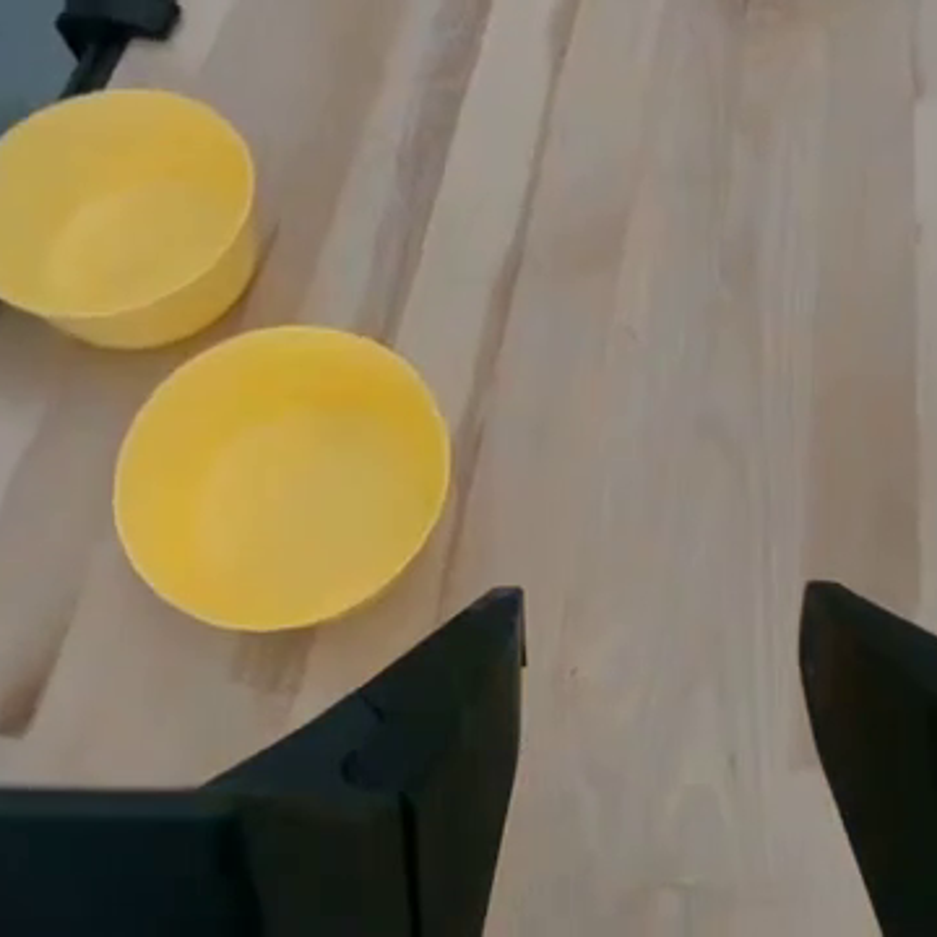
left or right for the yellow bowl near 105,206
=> I'd say left.
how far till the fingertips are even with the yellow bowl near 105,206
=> About 311mm along the axis.
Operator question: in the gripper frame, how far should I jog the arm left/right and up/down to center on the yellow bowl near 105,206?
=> Move the gripper 229mm left and 36mm up.
